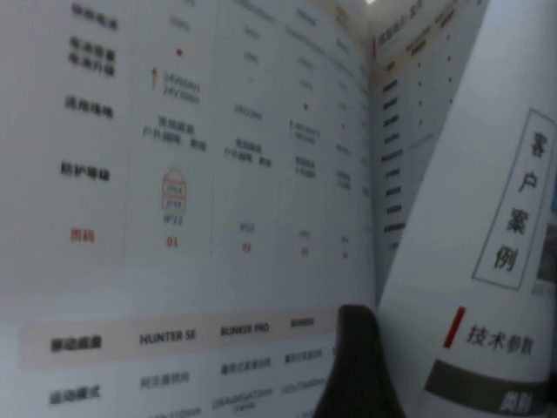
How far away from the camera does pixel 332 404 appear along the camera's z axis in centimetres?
7.6

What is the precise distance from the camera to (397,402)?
0.254 ft

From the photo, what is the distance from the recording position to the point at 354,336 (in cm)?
9.7

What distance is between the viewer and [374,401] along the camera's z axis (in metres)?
0.077

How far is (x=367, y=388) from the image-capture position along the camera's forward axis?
0.080 m

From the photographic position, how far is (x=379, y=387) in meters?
0.080

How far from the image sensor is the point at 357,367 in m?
0.086
